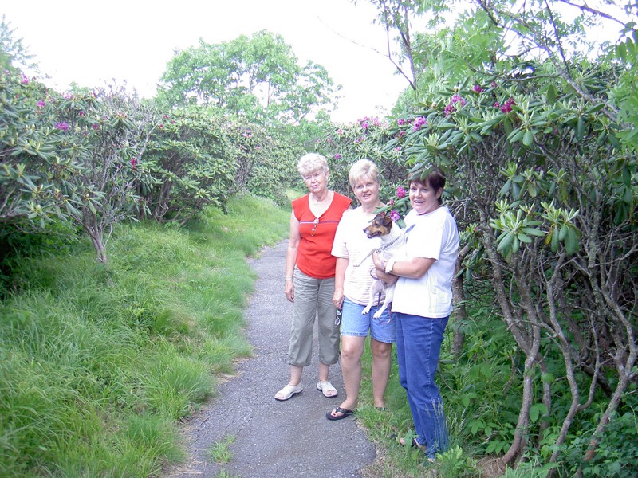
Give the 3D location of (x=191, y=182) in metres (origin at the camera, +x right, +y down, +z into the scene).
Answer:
(-2.24, -0.99, 9.26)

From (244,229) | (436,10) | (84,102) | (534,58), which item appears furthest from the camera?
(244,229)

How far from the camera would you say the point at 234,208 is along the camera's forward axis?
1545 centimetres

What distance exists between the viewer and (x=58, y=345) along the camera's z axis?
402 cm

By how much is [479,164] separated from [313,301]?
1.84m

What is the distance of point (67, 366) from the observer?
373cm

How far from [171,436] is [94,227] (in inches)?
123

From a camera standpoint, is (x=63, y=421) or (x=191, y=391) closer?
(x=63, y=421)

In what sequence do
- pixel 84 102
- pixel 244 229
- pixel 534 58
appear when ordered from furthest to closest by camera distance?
pixel 244 229
pixel 84 102
pixel 534 58

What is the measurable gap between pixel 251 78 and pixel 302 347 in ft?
96.6

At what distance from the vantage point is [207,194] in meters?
9.40

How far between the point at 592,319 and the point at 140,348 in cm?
350

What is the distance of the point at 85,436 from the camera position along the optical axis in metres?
3.22

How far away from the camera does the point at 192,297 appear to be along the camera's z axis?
20.2ft

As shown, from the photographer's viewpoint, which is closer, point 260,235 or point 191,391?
point 191,391

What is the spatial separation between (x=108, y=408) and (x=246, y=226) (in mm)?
9872

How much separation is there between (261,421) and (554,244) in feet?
8.66

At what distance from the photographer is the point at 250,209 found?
16500 millimetres

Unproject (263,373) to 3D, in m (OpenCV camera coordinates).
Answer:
(-0.53, 1.28, 5.01)

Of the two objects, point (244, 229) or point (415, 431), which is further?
point (244, 229)

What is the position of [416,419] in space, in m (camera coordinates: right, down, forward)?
(0.62, 1.14, 3.31)

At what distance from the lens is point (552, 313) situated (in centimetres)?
280

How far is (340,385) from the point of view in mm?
4742
